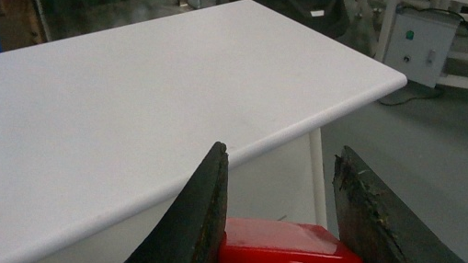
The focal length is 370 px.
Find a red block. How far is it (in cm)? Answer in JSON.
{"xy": [265, 255], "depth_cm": 7.5}
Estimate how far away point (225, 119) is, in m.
0.55
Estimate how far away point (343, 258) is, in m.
0.08
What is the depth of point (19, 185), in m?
0.43
